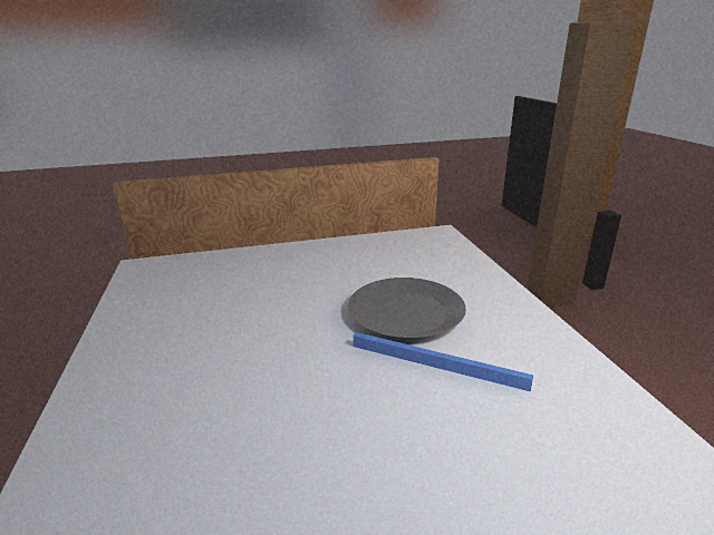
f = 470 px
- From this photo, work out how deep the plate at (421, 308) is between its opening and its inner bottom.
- About 0.6 in.
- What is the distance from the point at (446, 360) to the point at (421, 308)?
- About 6.6 in.
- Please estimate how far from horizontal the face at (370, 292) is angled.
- About 27 degrees.
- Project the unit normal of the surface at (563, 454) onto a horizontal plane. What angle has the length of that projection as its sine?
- About 0 degrees.
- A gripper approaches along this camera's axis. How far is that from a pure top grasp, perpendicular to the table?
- About 64 degrees.
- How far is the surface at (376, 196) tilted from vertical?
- About 0 degrees.
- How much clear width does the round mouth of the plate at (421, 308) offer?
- About 7.8 in.
